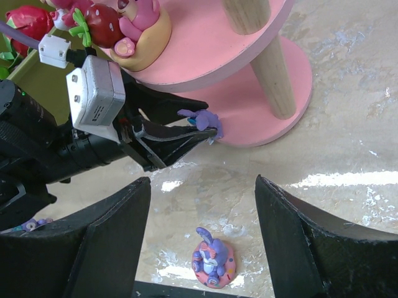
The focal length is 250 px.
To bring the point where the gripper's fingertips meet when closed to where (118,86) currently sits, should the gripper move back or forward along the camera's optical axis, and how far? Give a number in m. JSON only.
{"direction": "forward", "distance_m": 0.037}

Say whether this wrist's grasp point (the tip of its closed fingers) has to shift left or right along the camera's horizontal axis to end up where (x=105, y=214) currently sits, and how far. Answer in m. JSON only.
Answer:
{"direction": "left", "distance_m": 0.034}

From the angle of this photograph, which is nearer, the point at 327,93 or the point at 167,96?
the point at 167,96

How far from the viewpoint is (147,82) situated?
8.13 inches

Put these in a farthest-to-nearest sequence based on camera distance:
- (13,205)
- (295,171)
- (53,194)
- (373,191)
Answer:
1. (53,194)
2. (295,171)
3. (373,191)
4. (13,205)

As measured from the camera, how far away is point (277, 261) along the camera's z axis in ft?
0.34

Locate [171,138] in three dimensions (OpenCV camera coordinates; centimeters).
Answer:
(-3.4, -1.6, 26.1)

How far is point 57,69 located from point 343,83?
17.75 inches

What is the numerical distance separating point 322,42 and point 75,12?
32.5 cm

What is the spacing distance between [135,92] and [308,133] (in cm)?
22.7

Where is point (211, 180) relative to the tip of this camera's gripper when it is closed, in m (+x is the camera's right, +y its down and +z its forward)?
(0.013, 0.025, 0.221)

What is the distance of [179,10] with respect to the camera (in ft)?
0.70

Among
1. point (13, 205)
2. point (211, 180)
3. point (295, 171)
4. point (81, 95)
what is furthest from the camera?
point (211, 180)

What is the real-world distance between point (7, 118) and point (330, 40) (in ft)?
1.30

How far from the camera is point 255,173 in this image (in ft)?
1.13

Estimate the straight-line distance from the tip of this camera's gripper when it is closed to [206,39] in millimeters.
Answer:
114

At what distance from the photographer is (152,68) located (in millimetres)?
208

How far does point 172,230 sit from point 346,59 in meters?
0.35

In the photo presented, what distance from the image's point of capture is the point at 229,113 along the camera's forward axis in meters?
0.35

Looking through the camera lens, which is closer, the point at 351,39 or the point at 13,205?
the point at 13,205

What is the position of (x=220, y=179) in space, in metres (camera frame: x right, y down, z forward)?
(0.025, 0.040, 0.364)

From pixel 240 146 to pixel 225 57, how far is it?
0.586 ft

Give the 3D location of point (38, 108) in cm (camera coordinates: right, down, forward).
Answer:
(-15.0, -4.1, 22.0)

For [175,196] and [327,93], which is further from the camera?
[175,196]

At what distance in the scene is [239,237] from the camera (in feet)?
1.08

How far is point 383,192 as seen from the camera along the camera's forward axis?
0.899 ft

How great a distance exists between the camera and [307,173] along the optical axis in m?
0.32
